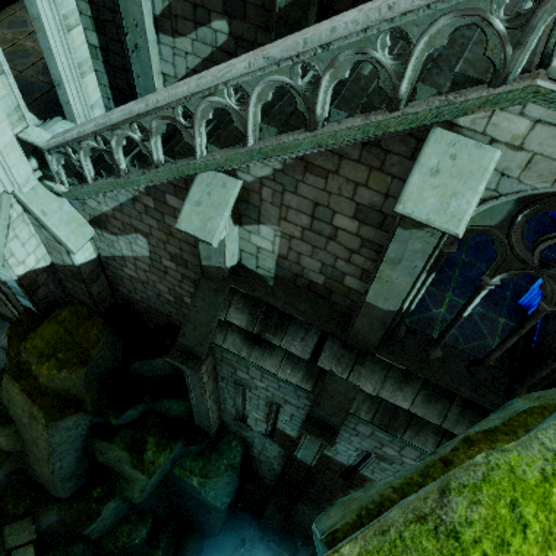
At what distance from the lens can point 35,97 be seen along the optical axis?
13030 mm

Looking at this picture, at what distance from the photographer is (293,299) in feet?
29.2

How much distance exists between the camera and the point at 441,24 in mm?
4316

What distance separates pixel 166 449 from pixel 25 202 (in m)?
7.63

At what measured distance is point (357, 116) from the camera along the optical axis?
558 centimetres

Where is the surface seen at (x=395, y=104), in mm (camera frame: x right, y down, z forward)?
(1279, -1884, 5086)

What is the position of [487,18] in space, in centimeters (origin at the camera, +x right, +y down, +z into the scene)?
(183, -227, 408)

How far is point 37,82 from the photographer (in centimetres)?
1339

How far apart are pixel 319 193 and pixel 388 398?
426 centimetres

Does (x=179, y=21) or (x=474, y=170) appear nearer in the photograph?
(x=474, y=170)

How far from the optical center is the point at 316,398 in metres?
9.20

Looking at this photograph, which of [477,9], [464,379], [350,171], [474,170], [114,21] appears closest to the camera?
[477,9]

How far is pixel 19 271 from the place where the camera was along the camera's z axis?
36.8ft

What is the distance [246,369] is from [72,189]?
17.8 feet

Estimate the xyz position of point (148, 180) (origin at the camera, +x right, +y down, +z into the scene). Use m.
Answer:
(-2.28, -1.71, 8.24)

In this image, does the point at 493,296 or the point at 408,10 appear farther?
the point at 493,296

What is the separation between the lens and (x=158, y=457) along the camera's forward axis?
13220mm

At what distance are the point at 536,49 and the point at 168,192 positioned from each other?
6.08m

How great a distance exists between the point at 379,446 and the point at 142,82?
31.1 feet

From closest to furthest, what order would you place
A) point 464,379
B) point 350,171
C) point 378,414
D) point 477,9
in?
point 477,9 → point 350,171 → point 464,379 → point 378,414

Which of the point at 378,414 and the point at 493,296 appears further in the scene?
the point at 493,296

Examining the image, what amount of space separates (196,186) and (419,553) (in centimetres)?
620

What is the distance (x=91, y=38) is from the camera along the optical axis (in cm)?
1015
